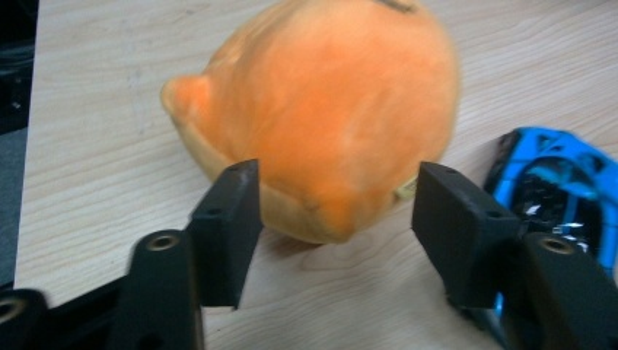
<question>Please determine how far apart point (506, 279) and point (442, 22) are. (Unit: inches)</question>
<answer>Straight line: 11 inches.</answer>
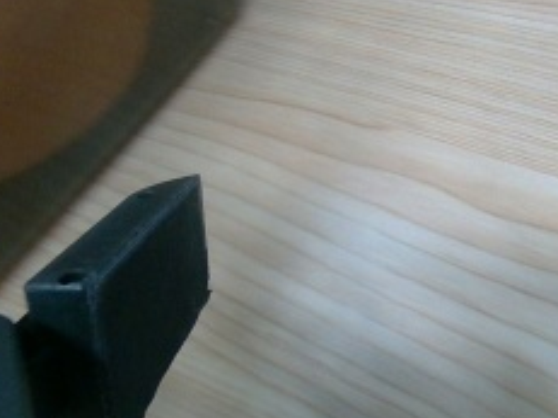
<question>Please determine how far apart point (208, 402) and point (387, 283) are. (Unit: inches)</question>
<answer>Straight line: 2 inches.</answer>
